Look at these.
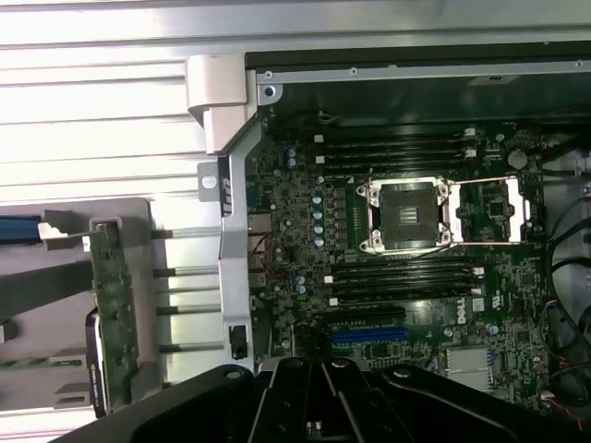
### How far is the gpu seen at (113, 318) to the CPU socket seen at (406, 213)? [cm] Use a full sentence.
A straight line from the gpu seen at (113, 318) to the CPU socket seen at (406, 213) would be 28.7 cm long.

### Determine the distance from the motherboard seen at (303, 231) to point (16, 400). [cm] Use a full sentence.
Measured in 3D, the distance from the motherboard seen at (303, 231) to point (16, 400) is 33.9 cm.

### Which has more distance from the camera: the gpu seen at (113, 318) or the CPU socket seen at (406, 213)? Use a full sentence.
Of the CPU socket seen at (406, 213) and the gpu seen at (113, 318), the one with the larger depth is the CPU socket.

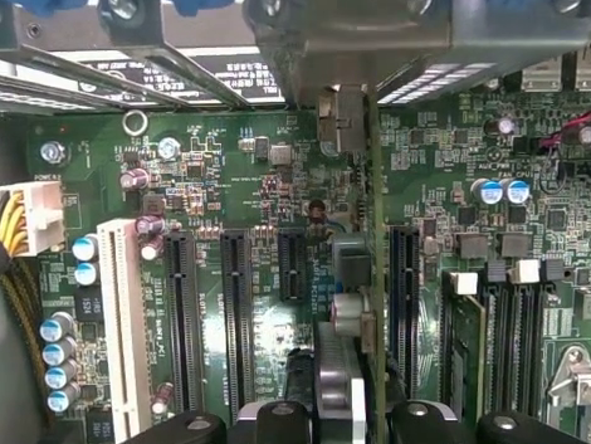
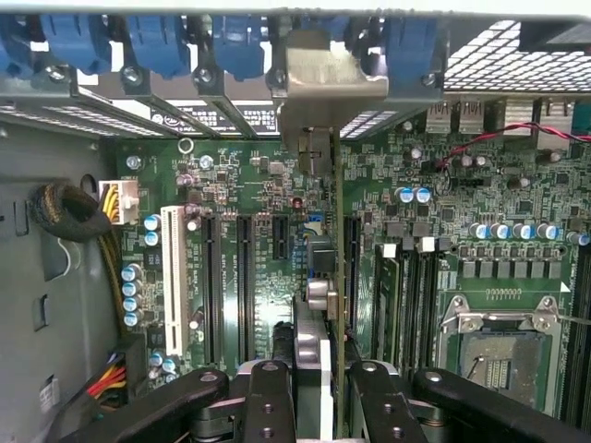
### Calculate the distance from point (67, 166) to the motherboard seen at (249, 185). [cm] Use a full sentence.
As the crow flies, point (67, 166) to the motherboard seen at (249, 185) is 9.1 cm.

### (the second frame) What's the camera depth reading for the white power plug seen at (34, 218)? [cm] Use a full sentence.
Along the camera's viewing axis, the white power plug seen at (34, 218) is 16.2 cm out.

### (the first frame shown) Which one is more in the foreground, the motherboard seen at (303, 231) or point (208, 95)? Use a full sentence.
Between point (208, 95) and the motherboard seen at (303, 231), the nearer to the camera turns out to be point (208, 95).

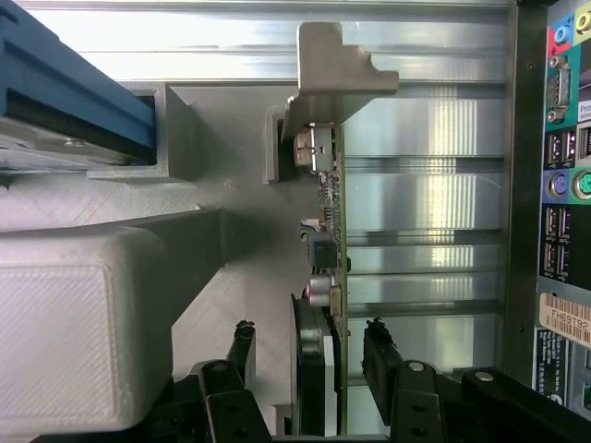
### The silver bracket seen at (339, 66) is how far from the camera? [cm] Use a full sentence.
The range from the camera to the silver bracket seen at (339, 66) is 6.6 cm.

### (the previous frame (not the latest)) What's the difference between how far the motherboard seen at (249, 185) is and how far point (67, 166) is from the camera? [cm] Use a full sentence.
The depth of the motherboard seen at (249, 185) minus the depth of point (67, 166) comes out to 3.7 cm.

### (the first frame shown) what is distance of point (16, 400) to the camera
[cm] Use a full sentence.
From the lens, point (16, 400) is about 36.5 cm away.

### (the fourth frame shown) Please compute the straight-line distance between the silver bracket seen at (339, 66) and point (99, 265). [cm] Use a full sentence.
Measured in 3D, the distance from the silver bracket seen at (339, 66) to point (99, 265) is 5.2 cm.

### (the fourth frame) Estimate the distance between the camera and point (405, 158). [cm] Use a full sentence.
The depth of point (405, 158) is 19.4 cm.

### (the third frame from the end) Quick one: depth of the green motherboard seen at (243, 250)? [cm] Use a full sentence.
The green motherboard seen at (243, 250) has a depth from the camera of 18.1 cm.

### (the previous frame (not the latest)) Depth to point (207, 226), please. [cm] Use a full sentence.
Relative to the camera, point (207, 226) sits at a depth of 20.4 cm.

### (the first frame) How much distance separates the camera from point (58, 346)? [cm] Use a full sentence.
Looking through the camera, point (58, 346) is about 36.7 cm away.

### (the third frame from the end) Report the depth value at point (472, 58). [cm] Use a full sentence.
The camera sees point (472, 58) at a depth of 7.7 cm.

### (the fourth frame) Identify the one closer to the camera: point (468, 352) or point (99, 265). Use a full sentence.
Between point (468, 352) and point (99, 265), the one that comes first in depth is point (99, 265).

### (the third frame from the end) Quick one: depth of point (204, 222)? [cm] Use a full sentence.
Point (204, 222) is at a depth of 18.2 cm.

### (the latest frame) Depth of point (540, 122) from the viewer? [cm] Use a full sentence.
The camera sees point (540, 122) at a depth of 17.7 cm.

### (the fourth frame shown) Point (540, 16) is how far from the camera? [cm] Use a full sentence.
The picture puts point (540, 16) at a depth of 17.3 cm.

